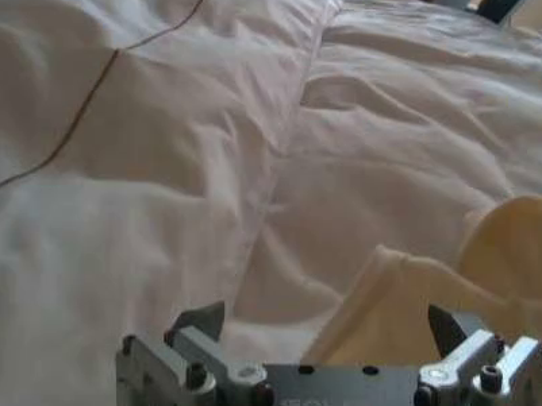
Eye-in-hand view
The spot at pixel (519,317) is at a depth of 304 millimetres.
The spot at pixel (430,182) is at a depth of 423 millimetres.
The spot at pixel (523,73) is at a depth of 809 millimetres.
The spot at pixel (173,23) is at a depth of 588 millimetres.
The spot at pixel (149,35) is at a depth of 504 millimetres.
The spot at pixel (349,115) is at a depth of 526 millimetres.
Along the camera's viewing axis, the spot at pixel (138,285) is 261 millimetres out.
